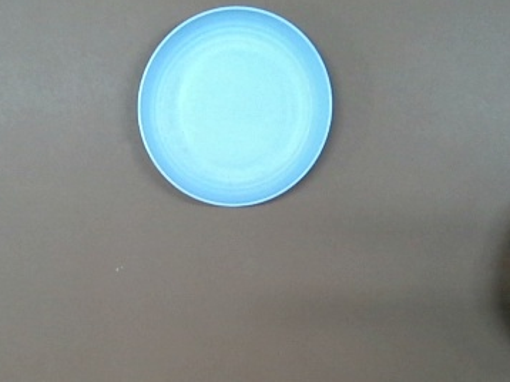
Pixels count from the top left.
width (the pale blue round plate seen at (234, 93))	198 mm
